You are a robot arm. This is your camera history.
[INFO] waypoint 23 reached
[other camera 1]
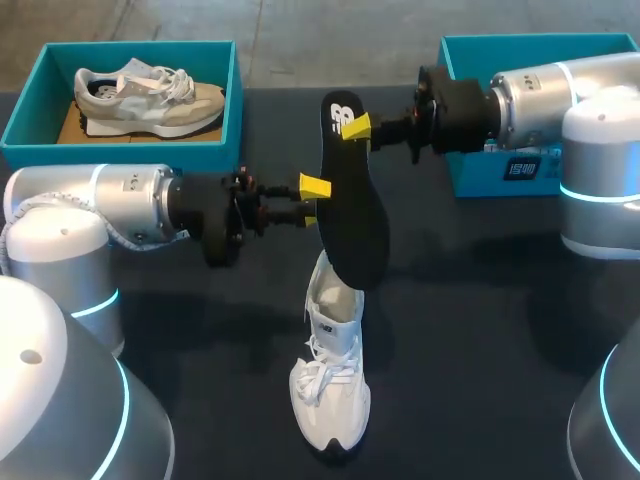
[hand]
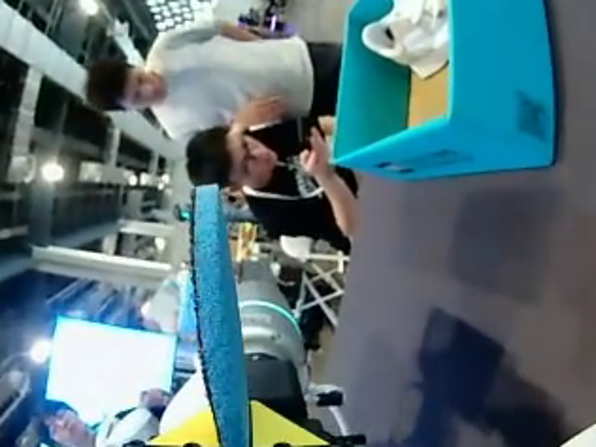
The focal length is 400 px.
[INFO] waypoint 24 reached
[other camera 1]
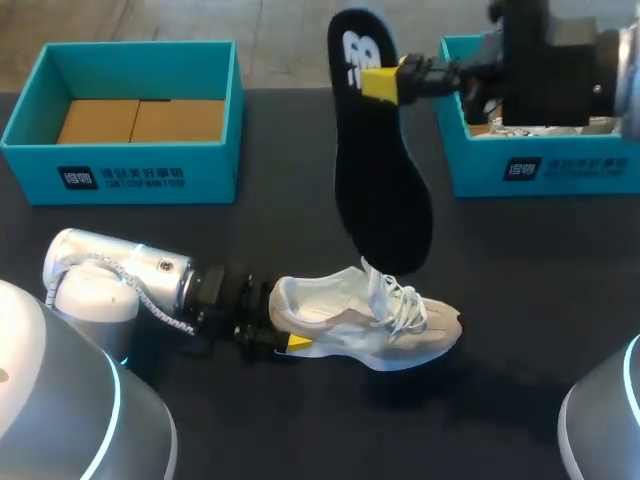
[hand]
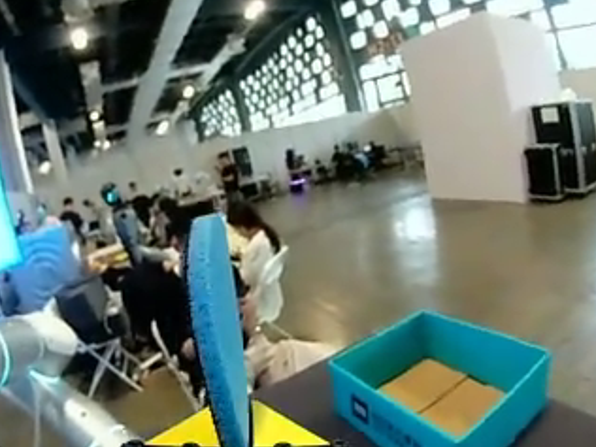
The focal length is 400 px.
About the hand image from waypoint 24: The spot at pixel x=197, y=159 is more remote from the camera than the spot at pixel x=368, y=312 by 443 centimetres.
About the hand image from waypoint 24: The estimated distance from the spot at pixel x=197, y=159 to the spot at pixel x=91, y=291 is 542 centimetres.
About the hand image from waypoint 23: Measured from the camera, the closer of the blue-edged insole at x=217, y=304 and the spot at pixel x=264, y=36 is the blue-edged insole at x=217, y=304.
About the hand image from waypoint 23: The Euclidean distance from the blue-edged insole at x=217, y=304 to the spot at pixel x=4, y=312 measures 712 centimetres.
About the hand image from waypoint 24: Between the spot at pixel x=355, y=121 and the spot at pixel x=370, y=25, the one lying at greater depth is the spot at pixel x=355, y=121.
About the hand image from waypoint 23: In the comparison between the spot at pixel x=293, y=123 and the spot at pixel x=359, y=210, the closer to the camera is the spot at pixel x=359, y=210.
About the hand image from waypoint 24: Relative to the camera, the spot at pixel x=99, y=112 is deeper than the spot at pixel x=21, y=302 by 412 centimetres.
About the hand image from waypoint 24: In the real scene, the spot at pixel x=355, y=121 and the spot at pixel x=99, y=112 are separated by 526 centimetres, point to point.
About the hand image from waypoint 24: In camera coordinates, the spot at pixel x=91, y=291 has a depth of 242 centimetres.
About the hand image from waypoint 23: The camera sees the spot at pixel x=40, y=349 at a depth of 561 centimetres.
